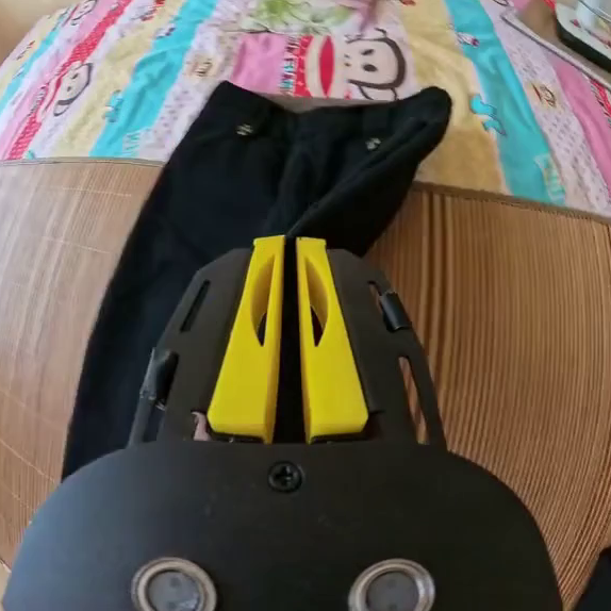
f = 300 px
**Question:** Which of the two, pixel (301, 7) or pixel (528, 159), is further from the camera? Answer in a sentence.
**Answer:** Of pixel (301, 7) and pixel (528, 159), the one with the larger depth is pixel (301, 7).

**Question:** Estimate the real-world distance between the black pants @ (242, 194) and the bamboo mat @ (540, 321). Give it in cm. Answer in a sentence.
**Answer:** Measured in 3D, the distance from the black pants @ (242, 194) to the bamboo mat @ (540, 321) is 46.2 centimetres.

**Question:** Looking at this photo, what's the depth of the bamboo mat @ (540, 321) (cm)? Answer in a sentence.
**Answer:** The bamboo mat @ (540, 321) is at a depth of 35.3 centimetres.

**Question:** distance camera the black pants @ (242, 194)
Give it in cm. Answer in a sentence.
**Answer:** The range from the camera to the black pants @ (242, 194) is 39.0 centimetres.

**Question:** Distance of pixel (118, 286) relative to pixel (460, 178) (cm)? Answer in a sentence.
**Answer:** A string stretched from pixel (460, 178) to pixel (118, 286) would measure 53.6 centimetres.

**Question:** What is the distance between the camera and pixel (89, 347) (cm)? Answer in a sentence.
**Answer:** Pixel (89, 347) appears at a camera distance of 37.6 centimetres.

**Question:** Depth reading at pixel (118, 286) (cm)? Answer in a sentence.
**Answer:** In camera coordinates, pixel (118, 286) has a depth of 38.5 centimetres.

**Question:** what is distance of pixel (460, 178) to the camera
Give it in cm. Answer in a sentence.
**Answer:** Measured from the camera, pixel (460, 178) is 38.9 centimetres away.

